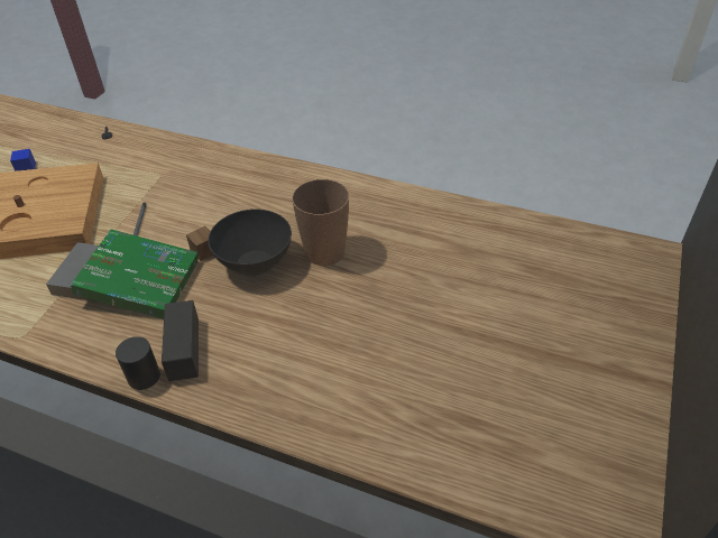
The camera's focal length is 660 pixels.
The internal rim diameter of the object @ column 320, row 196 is 3.3 inches.
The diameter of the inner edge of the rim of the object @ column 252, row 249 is 4.9 inches.
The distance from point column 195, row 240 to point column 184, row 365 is 9.7 inches.
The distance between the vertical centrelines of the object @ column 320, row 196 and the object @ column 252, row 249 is 4.5 inches.
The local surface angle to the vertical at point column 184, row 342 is 90°.
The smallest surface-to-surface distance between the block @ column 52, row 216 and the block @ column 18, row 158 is 1.6 inches.
